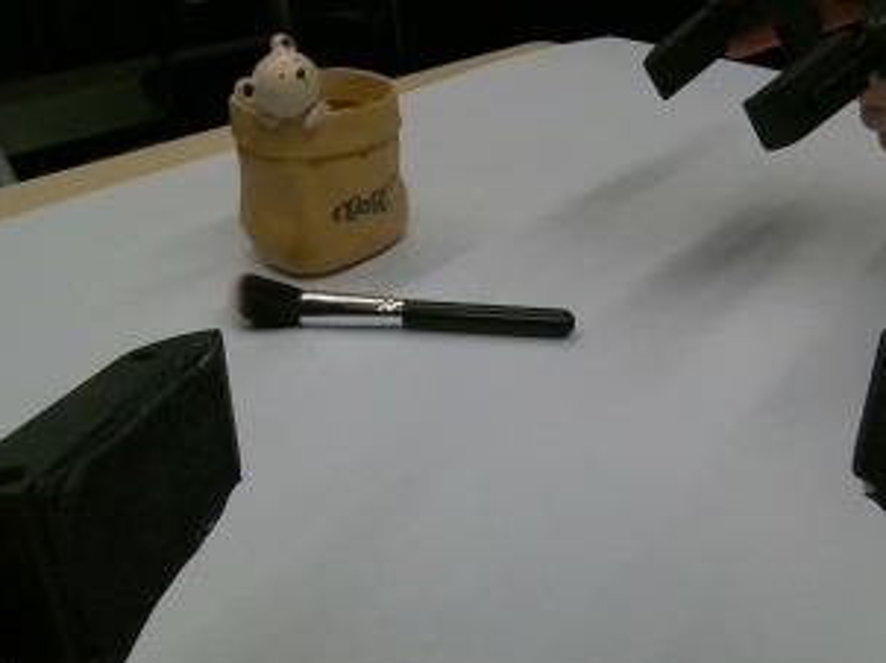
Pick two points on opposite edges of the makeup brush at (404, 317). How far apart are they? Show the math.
Actual size ≈ 14.5 cm
Edge pixels: (235, 298), (567, 336)
Size in the image = √((567 - 235)² + (336 - 298)²) = 334 px
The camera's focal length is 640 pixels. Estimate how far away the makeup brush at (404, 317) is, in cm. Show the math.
Distance = focal length × actual size / size in the image = 640 × 14.5 / 334 = 27.8 cm
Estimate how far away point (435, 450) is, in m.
0.227
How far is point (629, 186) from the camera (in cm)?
40.2
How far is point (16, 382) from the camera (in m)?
0.250
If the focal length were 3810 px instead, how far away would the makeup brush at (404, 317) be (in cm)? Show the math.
Distance = focal length × actual size / size in the image = 3810 × 14.5 / 334 = 165.4 cm
